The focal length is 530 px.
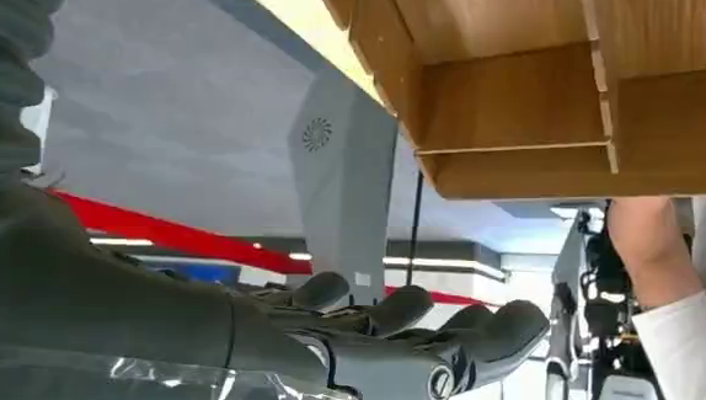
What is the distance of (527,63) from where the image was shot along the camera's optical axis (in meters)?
0.26

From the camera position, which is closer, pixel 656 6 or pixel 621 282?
pixel 656 6

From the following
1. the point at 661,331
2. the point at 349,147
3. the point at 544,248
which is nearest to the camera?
the point at 661,331

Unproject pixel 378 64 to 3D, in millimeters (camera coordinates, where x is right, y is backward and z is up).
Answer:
(12, -249, 64)

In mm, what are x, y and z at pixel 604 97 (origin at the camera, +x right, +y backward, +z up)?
(104, -212, 42)

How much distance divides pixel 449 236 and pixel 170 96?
3.36m

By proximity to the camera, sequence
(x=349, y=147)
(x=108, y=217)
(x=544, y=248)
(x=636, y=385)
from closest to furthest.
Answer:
1. (x=108, y=217)
2. (x=349, y=147)
3. (x=636, y=385)
4. (x=544, y=248)

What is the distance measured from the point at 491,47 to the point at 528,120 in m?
0.04

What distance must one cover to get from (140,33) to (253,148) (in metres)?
1.24

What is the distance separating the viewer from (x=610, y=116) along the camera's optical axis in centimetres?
21.8

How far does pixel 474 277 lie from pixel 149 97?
367.2 cm

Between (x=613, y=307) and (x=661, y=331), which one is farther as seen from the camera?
(x=613, y=307)

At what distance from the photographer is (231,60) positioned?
2.12m

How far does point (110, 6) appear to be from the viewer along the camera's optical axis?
1.84 meters

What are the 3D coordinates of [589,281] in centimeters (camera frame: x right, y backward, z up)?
(89.7, -195.2, -30.8)

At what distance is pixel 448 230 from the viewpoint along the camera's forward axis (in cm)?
498.1

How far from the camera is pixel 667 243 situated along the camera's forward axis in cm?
76.8

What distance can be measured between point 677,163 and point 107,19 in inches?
81.16

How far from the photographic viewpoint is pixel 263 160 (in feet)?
11.10

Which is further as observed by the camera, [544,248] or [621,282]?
[544,248]

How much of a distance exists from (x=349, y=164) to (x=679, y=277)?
747 millimetres

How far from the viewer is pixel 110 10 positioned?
1.87 metres

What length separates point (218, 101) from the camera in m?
2.55
